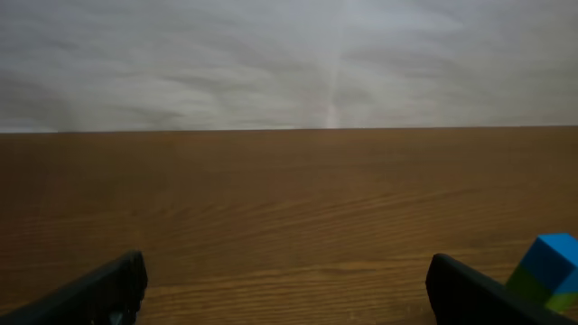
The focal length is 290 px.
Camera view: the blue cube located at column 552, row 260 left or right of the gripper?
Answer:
right
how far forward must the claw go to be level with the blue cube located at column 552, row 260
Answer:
0.074 metres
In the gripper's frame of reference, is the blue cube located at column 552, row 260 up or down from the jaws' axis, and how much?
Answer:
down by 0.059 metres
